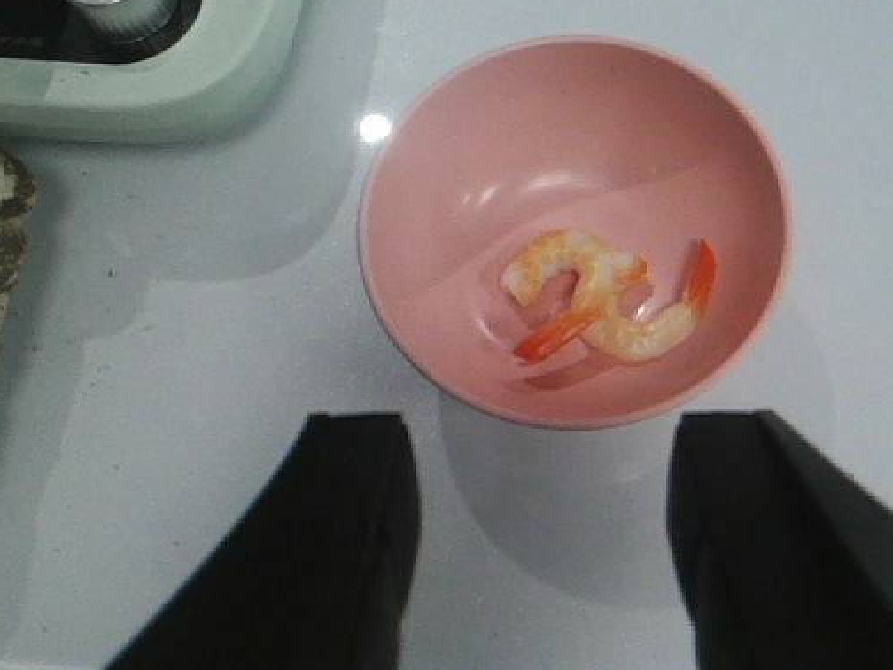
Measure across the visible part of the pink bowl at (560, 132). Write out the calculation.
True size ≈ 13.2 cm
Edge pixels: (360, 233), (787, 233)
Apparent size = 787 - 360 = 427 px
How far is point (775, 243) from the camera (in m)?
0.270
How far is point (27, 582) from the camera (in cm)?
29.3
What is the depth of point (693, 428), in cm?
10.8
